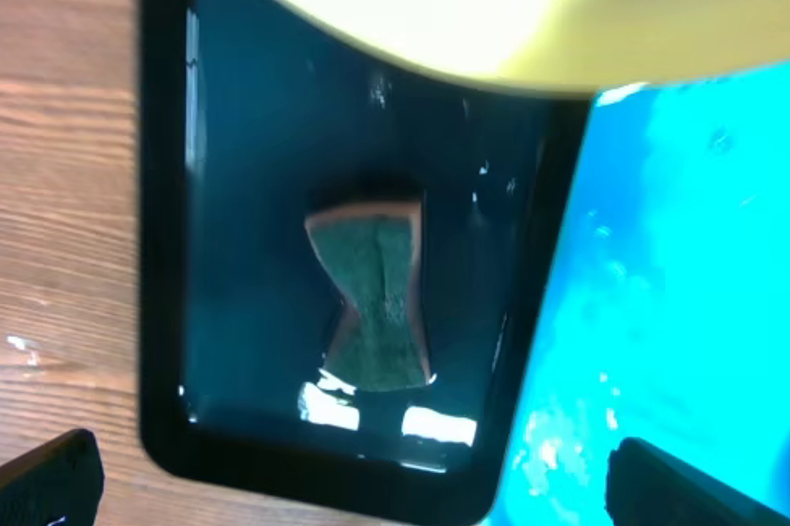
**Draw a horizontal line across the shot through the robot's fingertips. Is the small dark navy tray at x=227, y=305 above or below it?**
The small dark navy tray at x=227, y=305 appears above the robot's fingertips in the shot.

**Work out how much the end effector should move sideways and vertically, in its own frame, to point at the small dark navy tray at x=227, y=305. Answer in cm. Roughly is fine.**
The gripper should go 7 cm left and 7 cm down.

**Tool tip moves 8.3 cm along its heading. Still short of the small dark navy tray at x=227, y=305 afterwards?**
yes

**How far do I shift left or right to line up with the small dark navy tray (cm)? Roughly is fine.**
7 cm left or so.

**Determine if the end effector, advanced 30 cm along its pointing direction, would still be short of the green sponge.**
no

